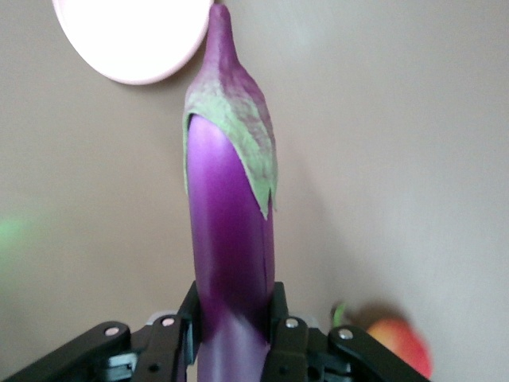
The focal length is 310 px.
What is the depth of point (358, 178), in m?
0.370
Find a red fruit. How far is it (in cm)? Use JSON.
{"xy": [394, 333], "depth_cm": 36.8}
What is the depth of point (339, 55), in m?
0.340
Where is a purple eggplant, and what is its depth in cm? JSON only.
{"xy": [231, 171], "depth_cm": 10.5}
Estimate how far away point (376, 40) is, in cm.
32.9
